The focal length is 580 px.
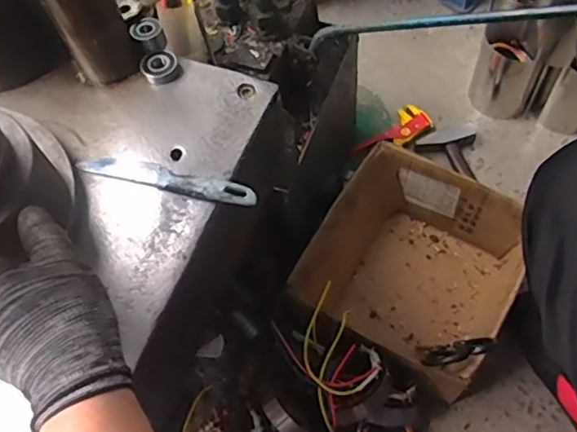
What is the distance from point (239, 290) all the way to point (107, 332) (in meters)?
0.545

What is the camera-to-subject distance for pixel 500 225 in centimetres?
91.0

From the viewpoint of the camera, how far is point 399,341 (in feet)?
2.998

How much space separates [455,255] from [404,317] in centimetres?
14.9

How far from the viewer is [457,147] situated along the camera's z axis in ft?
3.551

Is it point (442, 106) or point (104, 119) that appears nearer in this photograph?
point (104, 119)

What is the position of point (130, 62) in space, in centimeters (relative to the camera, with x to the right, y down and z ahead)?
(-16.8, -16.4, 62.8)

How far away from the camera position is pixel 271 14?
2.463 ft

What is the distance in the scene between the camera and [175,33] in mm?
710

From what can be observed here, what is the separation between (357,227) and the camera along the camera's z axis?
0.945 m

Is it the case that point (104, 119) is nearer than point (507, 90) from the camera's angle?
Yes

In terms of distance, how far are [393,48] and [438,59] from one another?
0.101 m

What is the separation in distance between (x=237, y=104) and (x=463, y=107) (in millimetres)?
683

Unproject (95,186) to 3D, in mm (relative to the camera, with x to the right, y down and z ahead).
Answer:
(-186, -29, 570)

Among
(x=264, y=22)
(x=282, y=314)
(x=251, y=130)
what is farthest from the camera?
(x=282, y=314)

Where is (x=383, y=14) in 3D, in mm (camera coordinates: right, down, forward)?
(216, -457, 1294)

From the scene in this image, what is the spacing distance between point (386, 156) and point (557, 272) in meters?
0.456

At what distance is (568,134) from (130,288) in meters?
0.944

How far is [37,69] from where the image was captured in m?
0.659

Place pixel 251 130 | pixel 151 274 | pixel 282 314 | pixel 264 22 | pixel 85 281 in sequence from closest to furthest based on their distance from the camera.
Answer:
1. pixel 85 281
2. pixel 151 274
3. pixel 251 130
4. pixel 264 22
5. pixel 282 314

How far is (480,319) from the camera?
929 mm

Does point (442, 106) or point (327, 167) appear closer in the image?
point (327, 167)

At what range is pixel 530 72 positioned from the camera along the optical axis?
1042 mm
